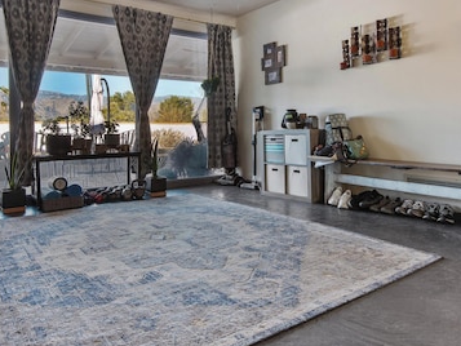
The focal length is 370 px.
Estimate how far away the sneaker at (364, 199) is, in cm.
425.4
